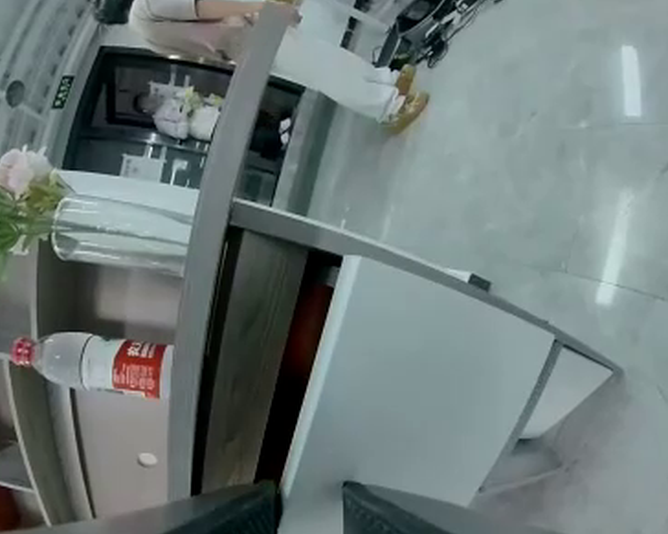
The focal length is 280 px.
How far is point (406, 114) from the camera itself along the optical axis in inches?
58.35

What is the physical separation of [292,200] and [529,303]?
2.624 metres

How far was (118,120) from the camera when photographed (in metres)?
2.513

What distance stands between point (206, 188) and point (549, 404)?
522 mm

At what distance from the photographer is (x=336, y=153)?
2459mm

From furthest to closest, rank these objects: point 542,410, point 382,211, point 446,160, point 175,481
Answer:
point 382,211
point 446,160
point 542,410
point 175,481

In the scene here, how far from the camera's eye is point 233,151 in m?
0.088

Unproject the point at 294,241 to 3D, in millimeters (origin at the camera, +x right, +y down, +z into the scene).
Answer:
(-19, -13, 140)

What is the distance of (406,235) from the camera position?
1.238 metres

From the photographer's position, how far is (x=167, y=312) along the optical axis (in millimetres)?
469

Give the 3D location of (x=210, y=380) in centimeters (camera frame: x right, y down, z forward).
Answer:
(-6.8, 6.0, 13.3)

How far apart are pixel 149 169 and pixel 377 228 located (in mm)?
2602

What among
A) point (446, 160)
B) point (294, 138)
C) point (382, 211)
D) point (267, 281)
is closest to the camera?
point (267, 281)

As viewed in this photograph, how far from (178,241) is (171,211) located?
26 mm

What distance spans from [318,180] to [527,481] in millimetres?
2761

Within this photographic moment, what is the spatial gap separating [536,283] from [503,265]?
0.123m

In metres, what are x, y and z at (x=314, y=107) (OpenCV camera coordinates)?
(-0.180, -1.730, 2.962)

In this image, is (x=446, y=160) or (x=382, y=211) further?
(x=382, y=211)

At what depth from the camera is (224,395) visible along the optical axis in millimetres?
139

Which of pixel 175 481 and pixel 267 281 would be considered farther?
pixel 267 281

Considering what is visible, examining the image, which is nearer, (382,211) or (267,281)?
(267,281)

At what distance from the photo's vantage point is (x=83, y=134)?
2.368 metres

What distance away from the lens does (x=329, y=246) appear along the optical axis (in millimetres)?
146
